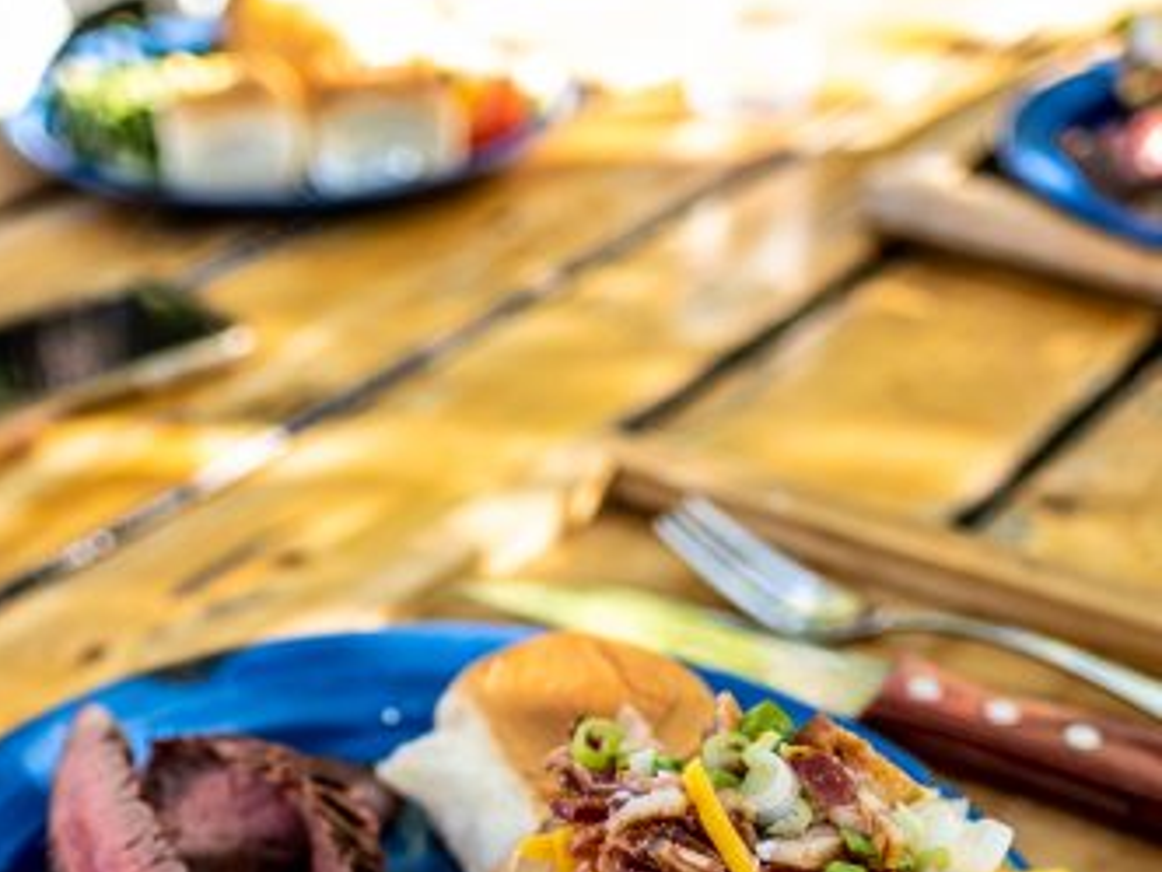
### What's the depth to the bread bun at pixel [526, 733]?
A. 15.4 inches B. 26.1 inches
B

